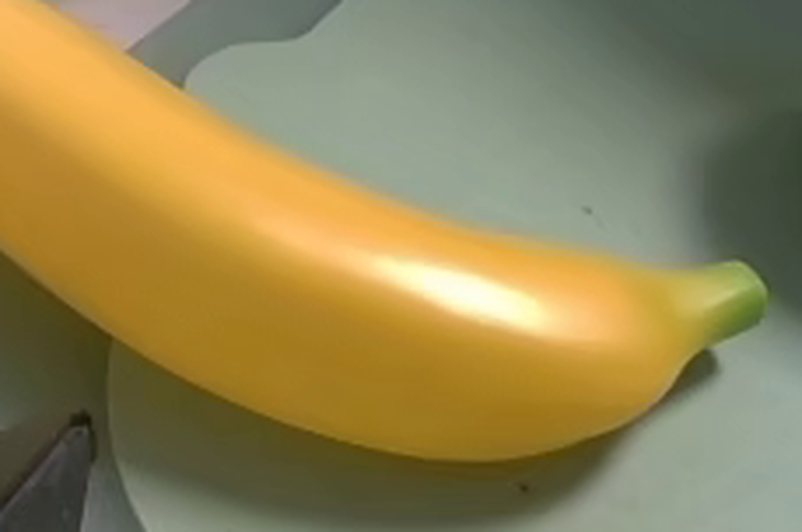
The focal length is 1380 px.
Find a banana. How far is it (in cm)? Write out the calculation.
Location: (302, 243)
Endpoints: (208, 391), (297, 159)
Span in the image = √((297 - 208)² + (391 - 159)²) = 248 px
True span ≈ 3.5 cm
Depth = focal length × true span / span in the image = 1380 × 3.5 / 248 = 19.5 cm
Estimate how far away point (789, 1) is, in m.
0.295
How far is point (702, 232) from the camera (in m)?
0.242
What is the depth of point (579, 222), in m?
0.239
